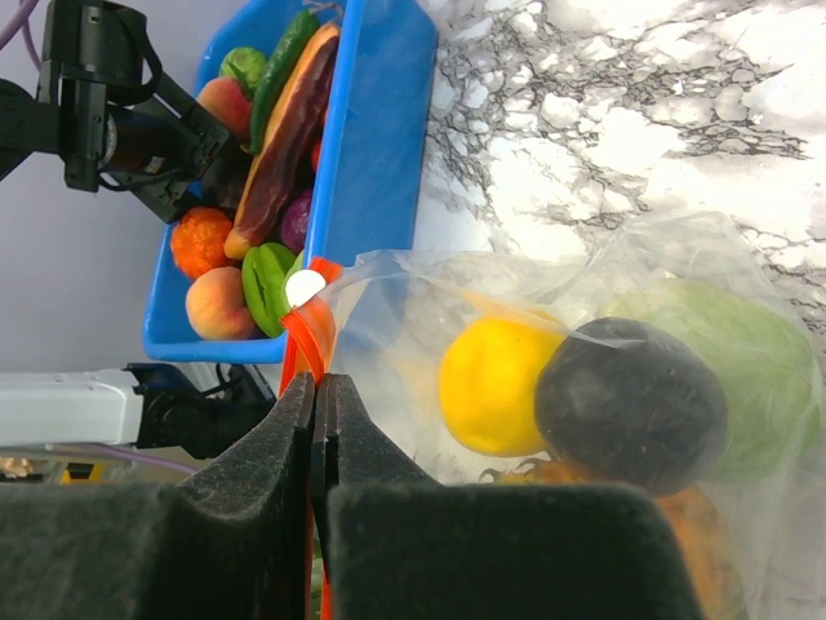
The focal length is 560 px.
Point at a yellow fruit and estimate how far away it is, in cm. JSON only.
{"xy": [502, 349], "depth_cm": 24.5}
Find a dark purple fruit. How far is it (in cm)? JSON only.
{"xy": [631, 416], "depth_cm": 20.0}
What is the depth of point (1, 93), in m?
0.380
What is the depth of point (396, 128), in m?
0.493
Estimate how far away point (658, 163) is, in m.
0.351
